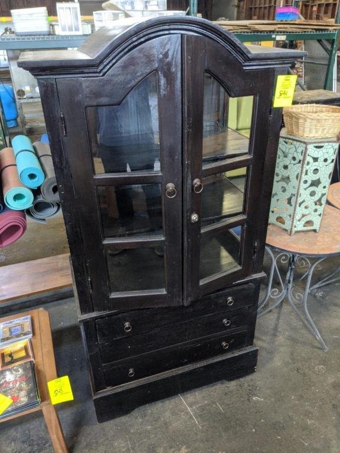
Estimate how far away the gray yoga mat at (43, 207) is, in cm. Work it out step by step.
Endpoints: (33, 201), (58, 212)
Actual size ≈ 13.4 cm
Size in the image = √((58 − 33)² + (212 − 201)²) = 27 px
Focal length ≈ 340 px
Distance = focal length × actual size ÷ size in the image = 340 × 13.4 ÷ 27 = 168.7 cm
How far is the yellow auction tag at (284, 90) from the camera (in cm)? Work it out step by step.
Endpoints: (287, 74), (281, 107)
Actual size ≈ 11.8 cm
Size in the image = √((287 − 281)² + (107 − 74)²) = 34 px
Distance = focal length × actual size ÷ size in the image = 340 × 11.8 ÷ 34 = 118.0 cm
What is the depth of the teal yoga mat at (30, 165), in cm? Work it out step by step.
Endpoints: (16, 135), (37, 188)
Actual size ≈ 25.8 cm
Size in the image = √((37 − 16)² + (188 − 135)²) = 57 px
Distance = focal length × actual size ÷ size in the image = 340 × 25.8 ÷ 57 = 153.9 cm
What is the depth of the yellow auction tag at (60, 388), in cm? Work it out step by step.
Endpoints: (57, 378), (63, 403)
Actual size ≈ 10.2 cm
Size in the image = √((63 − 57)² + (403 − 378)²) = 26 px
Distance = focal length × actual size ÷ size in the image = 340 × 10.2 ÷ 26 = 133.4 cm
